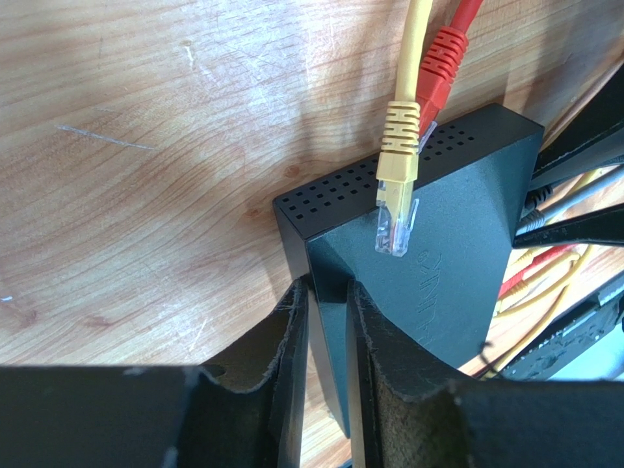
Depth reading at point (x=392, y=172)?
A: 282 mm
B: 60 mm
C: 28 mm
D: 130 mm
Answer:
D
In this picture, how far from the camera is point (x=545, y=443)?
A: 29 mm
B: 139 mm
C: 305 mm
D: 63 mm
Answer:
A
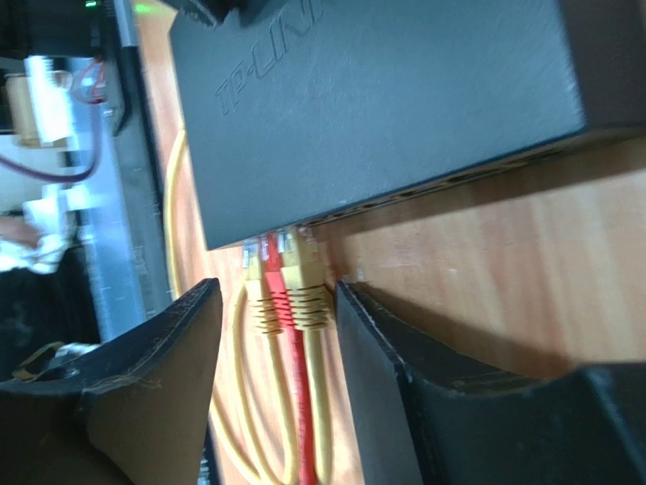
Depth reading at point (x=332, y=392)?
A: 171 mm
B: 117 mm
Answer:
A
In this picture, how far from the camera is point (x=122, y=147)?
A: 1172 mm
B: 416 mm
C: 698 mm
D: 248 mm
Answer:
B
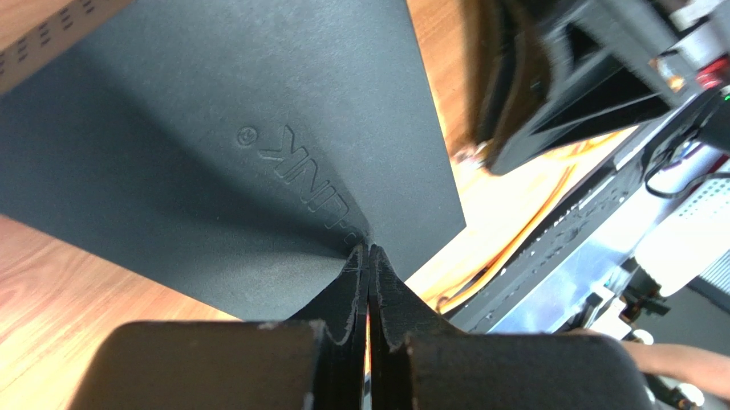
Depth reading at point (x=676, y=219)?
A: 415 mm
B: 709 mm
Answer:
B
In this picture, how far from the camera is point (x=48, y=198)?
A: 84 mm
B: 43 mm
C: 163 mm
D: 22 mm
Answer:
A
